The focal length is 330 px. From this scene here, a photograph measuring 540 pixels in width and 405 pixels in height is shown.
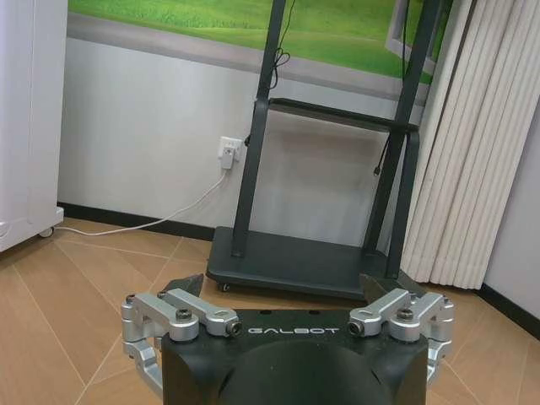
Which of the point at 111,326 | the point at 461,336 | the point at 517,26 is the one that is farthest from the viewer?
the point at 517,26

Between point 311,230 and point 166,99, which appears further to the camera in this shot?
point 311,230

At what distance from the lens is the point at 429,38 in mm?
1134

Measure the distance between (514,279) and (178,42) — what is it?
1.521m

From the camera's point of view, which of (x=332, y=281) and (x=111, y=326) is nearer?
(x=111, y=326)

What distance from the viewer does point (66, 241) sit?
112.8cm

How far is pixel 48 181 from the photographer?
40.29 inches

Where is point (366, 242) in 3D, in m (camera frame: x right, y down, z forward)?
(0.398, 0.147, 1.304)

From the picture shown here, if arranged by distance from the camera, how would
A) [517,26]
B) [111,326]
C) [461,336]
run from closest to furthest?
[111,326] → [461,336] → [517,26]

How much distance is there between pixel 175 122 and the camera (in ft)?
4.221

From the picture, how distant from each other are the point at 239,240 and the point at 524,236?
103.0cm

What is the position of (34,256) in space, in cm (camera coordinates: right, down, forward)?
(-69.5, 15.4, 98.5)

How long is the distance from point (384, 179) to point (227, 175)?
2.003 feet

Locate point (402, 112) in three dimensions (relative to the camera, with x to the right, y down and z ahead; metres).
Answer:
(0.499, -0.339, 1.197)

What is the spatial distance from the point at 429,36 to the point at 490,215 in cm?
69.8

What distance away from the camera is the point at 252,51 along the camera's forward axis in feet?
4.068

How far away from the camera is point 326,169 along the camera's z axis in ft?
4.426

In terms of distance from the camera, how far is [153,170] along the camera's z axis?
1.325 meters

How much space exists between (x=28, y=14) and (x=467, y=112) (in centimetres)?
136.5

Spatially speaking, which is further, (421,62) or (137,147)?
(137,147)

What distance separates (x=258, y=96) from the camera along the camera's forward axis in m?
1.134

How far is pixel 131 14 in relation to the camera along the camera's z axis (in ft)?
3.924

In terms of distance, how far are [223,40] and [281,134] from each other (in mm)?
409
